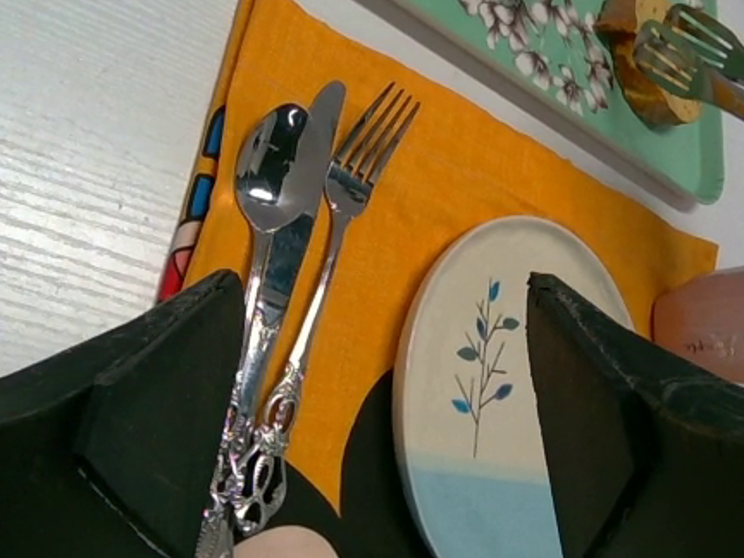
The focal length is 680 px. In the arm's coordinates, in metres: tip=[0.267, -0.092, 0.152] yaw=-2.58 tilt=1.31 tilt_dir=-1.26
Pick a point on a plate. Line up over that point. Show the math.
Plate: at (467, 441)
Spot straight below the gripper: (140, 343)
Gap right in the picture ~ 0.162 m
Gap up in the picture ~ -0.033 m
Picture right, in the arm's axes = (cos(yaw), sin(yaw)) = (cos(-2.58), sin(-2.58)) = (-0.846, -0.533)
Picture up, in the arm's axes = (-sin(yaw), cos(yaw)) = (0.533, -0.846)
Move = gap right * picture right + gap up * picture up = 0.162 * (-0.846, -0.533) + (-0.033) * (0.533, -0.846) = (-0.155, -0.058) m
Target = tip + move = (0.267, -0.092) + (-0.155, -0.058) = (0.112, -0.150) m
Distance to move = sqrt((-0.155)**2 + (-0.058)**2) = 0.165 m
Lined up already (within 0.02 m)? 0.165 >= 0.02, so no
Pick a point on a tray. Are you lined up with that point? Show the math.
Tray: at (520, 11)
Spot straight below the gripper: (140, 343)
Gap right in the picture ~ 0.216 m
Gap up in the picture ~ 0.235 m
Picture right, in the arm's axes = (cos(yaw), sin(yaw)) = (cos(-2.58), sin(-2.58)) = (-0.846, -0.533)
Picture up, in the arm's axes = (-sin(yaw), cos(yaw)) = (0.533, -0.846)
Move = gap right * picture right + gap up * picture up = 0.216 * (-0.846, -0.533) + 0.235 * (0.533, -0.846) = (-0.057, -0.314) m
Target = tip + move = (0.267, -0.092) + (-0.057, -0.314) = (0.210, -0.406) m
Distance to move = sqrt((-0.057)**2 + (-0.314)**2) = 0.319 m
Lined up (within 0.02 m)? 0.319 >= 0.02, so no
